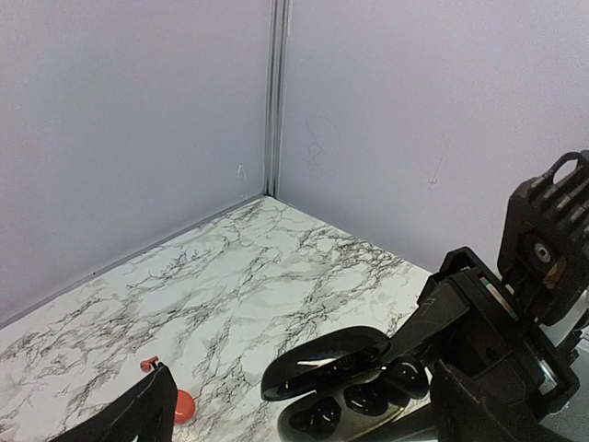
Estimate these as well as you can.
Would the hand remain short of the round red case at (x=184, y=405) following a 36 centimetres forward move along its axis?
No
do i go right to grab the round red case at (x=184, y=405)?
No
